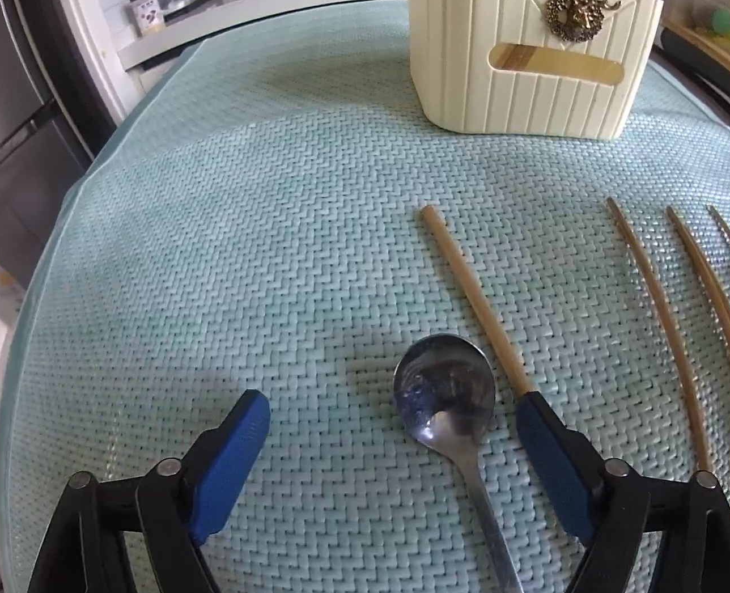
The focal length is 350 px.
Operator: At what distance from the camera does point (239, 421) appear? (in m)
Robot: Roughly 0.094 m.
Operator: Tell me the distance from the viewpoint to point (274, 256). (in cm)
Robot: That's 17.3 cm.
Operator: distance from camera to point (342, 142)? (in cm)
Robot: The camera is 21.7 cm from point (342, 142).
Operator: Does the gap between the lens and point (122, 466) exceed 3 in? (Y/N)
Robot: Y.
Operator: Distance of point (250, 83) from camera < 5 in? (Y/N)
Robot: N.
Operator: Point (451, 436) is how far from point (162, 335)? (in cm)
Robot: approx 14.3 cm
